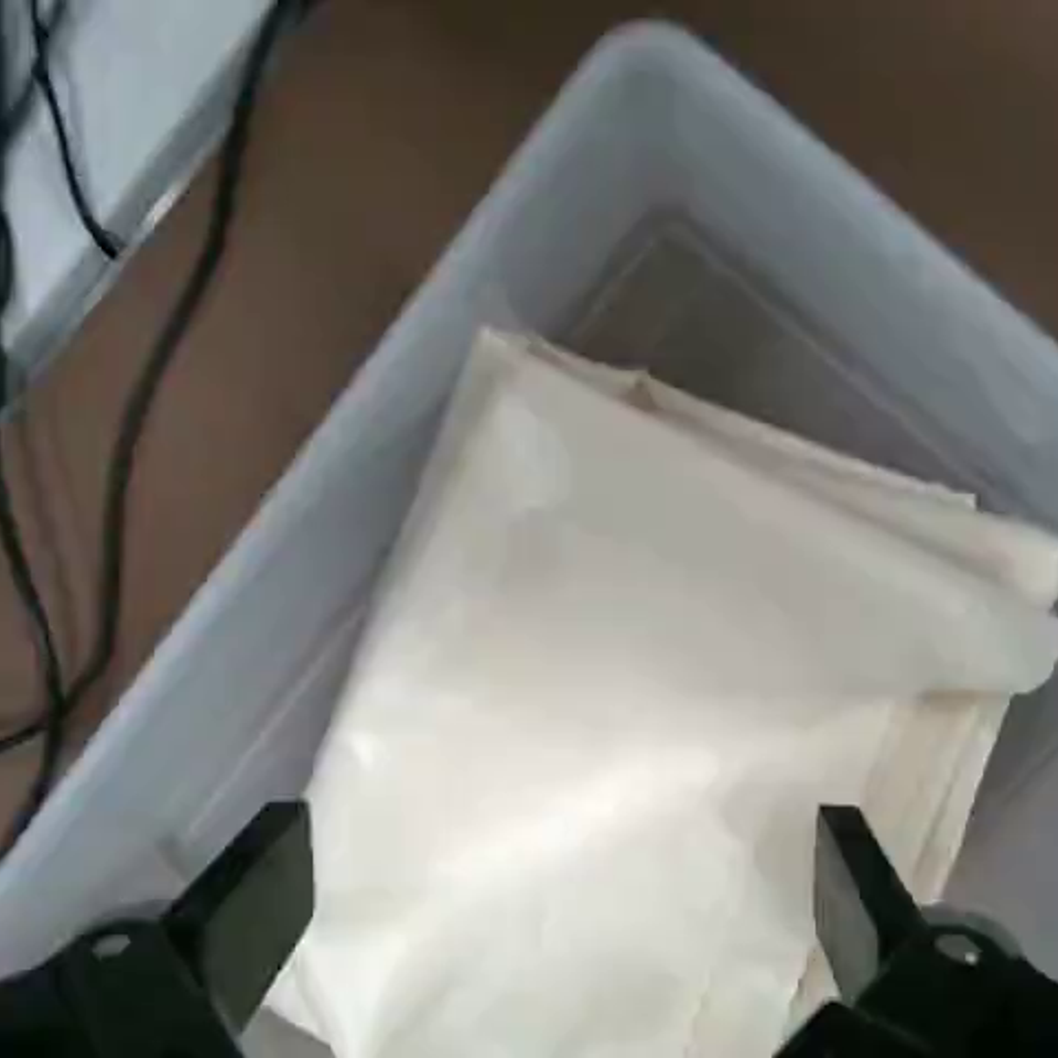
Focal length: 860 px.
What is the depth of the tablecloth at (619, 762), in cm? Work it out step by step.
True size ≈ 17.0 cm
Opposite edges: (354, 663), (942, 884)
Size in the image = √((942 - 354)² + (884 - 663)²) = 628 px
Distance = focal length × true size / size in the image = 860 × 17.0 / 628 = 23.3 cm
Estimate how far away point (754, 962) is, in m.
0.233
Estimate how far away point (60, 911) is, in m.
0.270
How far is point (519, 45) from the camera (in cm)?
27.7
